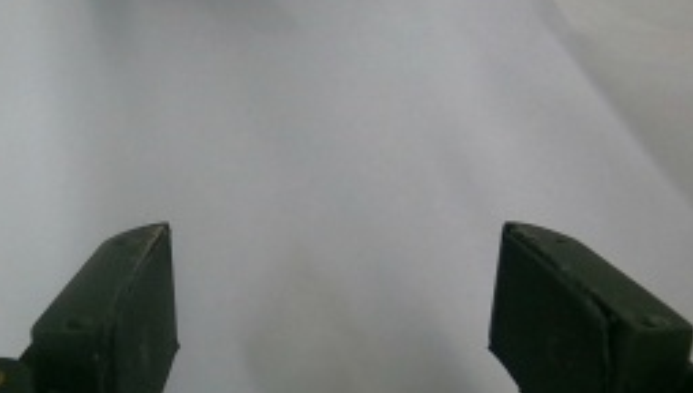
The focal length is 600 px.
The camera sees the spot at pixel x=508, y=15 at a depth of 7.3 inches.
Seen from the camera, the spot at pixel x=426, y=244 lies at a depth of 5.6 inches.
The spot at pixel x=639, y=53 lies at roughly 6.8 inches from the camera.
